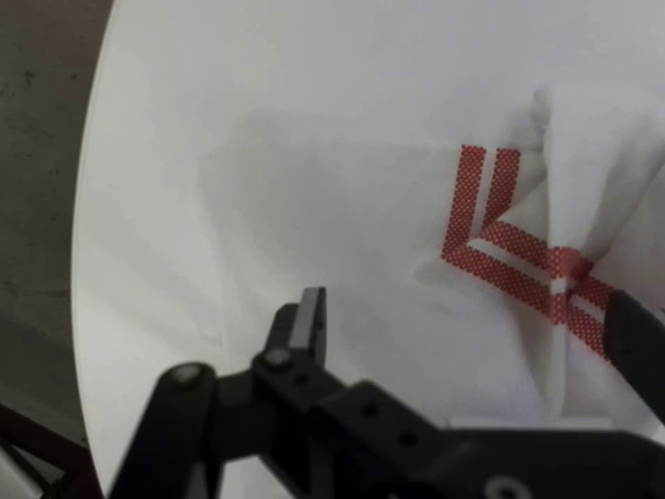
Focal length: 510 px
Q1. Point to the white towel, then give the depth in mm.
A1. <499, 276>, 186 millimeters

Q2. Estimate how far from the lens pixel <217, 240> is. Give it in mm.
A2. 209 millimeters

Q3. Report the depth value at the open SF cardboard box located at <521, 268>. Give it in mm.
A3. I can't see the open SF cardboard box here.

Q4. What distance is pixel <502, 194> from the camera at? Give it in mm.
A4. 195 millimeters

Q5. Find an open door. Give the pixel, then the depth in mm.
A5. There isn't an open door in this view.

